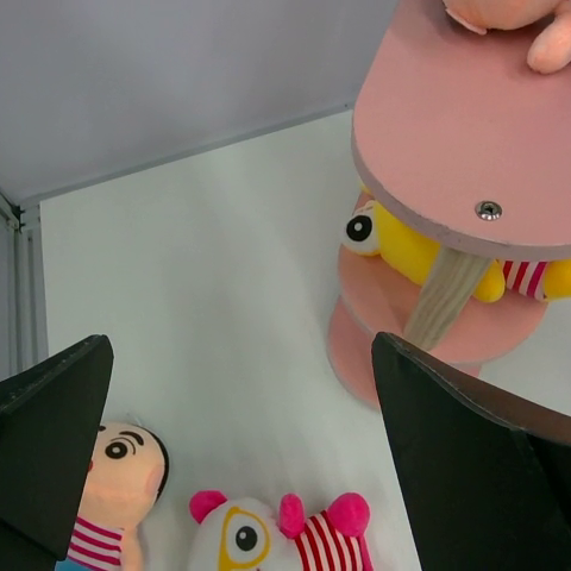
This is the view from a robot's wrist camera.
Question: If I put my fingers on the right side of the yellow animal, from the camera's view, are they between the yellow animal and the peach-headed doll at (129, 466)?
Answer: No.

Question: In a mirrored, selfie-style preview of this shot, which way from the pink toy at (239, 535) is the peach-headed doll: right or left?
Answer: Right.

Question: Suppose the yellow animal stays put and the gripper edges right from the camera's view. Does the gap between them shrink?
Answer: Yes.

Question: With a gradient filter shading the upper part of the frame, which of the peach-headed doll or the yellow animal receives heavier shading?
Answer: The yellow animal.

